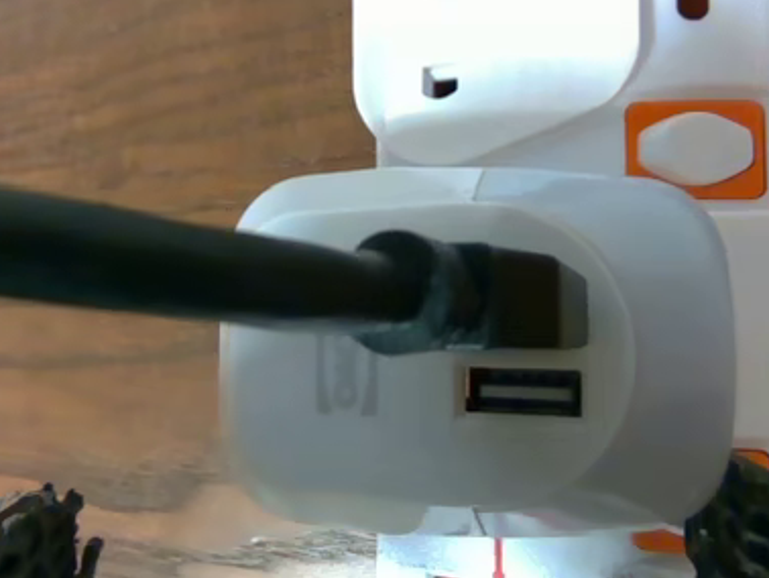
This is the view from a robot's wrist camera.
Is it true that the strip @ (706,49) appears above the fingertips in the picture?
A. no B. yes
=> B
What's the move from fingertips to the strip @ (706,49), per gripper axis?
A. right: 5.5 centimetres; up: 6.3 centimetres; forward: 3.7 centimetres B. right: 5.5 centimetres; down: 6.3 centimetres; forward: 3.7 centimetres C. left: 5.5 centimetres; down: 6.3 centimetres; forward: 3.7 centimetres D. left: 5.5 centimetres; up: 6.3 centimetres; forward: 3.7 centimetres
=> A
